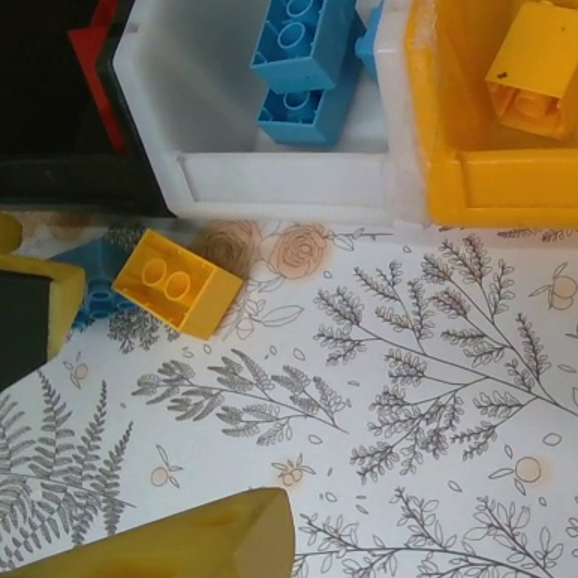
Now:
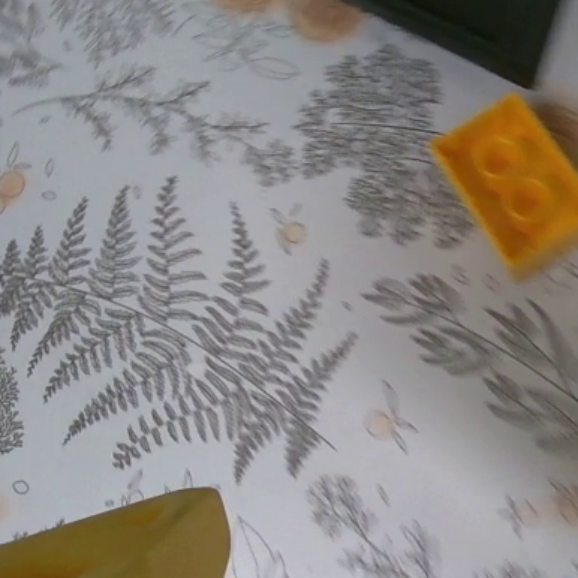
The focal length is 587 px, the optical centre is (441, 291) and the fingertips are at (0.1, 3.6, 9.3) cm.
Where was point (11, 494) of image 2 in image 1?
out of view
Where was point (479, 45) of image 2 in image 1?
[132, 205]
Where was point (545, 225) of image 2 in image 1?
[193, 295]
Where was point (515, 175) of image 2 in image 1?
[167, 276]
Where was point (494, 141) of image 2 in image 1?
[149, 263]
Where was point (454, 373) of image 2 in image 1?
[197, 419]
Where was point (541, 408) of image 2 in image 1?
[255, 417]
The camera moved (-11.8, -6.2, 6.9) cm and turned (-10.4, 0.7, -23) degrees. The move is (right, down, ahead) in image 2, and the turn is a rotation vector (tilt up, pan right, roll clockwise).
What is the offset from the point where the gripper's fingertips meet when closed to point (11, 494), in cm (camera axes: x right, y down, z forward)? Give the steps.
In image 1: out of view, so can't triangulate
Depth by eye ≈ 20.2 cm
Right of the camera ≈ -15.1 cm
Down from the camera ≈ 7.1 cm
From the fingertips = (right, down, depth) - fingertips = (-15.1, 7.1, 20.2) - (0.1, 3.6, 9.3) = (-15.2, 3.5, 10.9) cm
Between the fingers? no
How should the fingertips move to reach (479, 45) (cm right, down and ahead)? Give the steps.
In image 1: (132, 205)
Lens distortion: small
Without the rotation = (132, 205) rotated by (10.4, -0.7, 23) degrees = (187, -33)
Parallax in x = 187 - 479 = -292 px
Pixels from centre = 187 - 441 = -254 px
Depth = (focal length * move right - pixels from centre * move ahead) / parallax = (587 * (-11.8) - (-254) * 6.9) / (-292) = (-6926.6 - (-1752.6)) / (-292) = -5174 / (-292) = 17.7 cm
Right of the camera = (x - centre x) * depth / focal length = (479 - 441) * 17.7 / 587 = 1.1 cm
Down from the camera = (y - centre y) * depth / focal length = (45 - 291) * 17.7 / 587 = -7.4 cm
From the fingertips = (right, down, depth) - fingertips = (1.1, -7.4, 17.7) - (0.1, 3.6, 9.3) = (1.0, -11.0, 8.4) cm
Between the fingers? no
